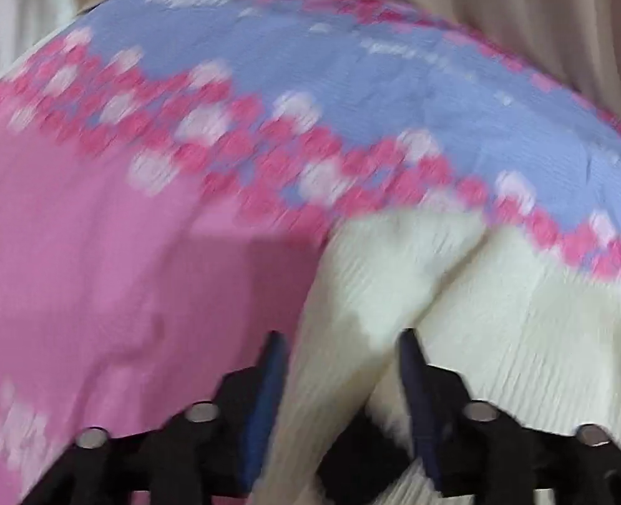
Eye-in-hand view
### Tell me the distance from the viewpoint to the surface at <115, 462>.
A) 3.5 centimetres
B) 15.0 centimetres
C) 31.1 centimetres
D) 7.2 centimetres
D

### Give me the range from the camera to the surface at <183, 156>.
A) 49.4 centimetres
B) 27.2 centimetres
B

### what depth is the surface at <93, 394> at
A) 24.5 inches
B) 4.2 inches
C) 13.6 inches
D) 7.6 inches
D

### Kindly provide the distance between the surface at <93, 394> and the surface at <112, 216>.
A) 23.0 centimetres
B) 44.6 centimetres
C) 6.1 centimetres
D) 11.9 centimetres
D

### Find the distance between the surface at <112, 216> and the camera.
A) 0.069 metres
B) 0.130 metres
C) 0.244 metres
C

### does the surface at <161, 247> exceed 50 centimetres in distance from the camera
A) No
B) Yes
A

